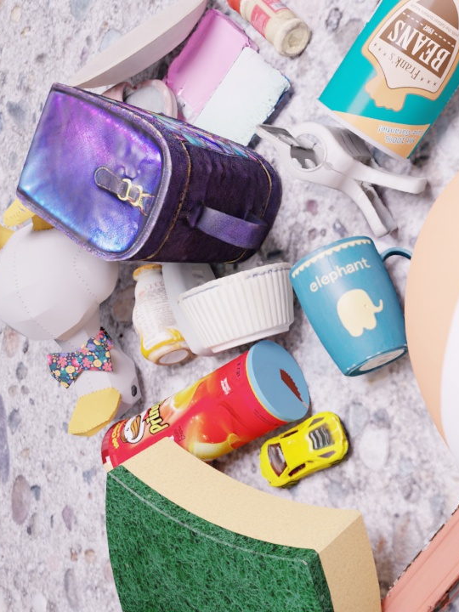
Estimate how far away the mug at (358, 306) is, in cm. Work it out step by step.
Opposite edges: (350, 237), (350, 376)
Actual span across the view ≈ 12.2 cm
Span in pixels = 376 - 237 = 139 px
Focal length ≈ 780 px
Depth = focal length · actual span / span in pixels = 780 · 12.2 / 139 = 68.5 cm
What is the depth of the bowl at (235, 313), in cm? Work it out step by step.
Opposite edges: (186, 326), (293, 292)
Actual span across the view ≈ 10.8 cm
Span in pixels = √((293 - 186)² + (326 - 292)²) = 112 px
Depth = focal length · actual span / span in pixels = 780 · 10.8 / 112 = 75.2 cm
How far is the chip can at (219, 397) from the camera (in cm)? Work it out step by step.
Opposite edges: (102, 462), (301, 370)
Actual span across the view ≈ 21.9 cm
Span in pixels = √((301 - 102)² + (462 - 370)²) = 219 px
Depth = focal length · actual span / span in pixels = 780 · 21.9 / 219 = 78.0 cm
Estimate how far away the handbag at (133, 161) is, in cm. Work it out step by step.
Opposite edges: (28, 149), (270, 231)
Actual span across the view ≈ 24.3 cm
Span in pixels = √((270 - 28)² + (231 - 149)²) = 256 px
Depth = focal length · actual span / span in pixels = 780 · 24.3 / 256 = 74.0 cm
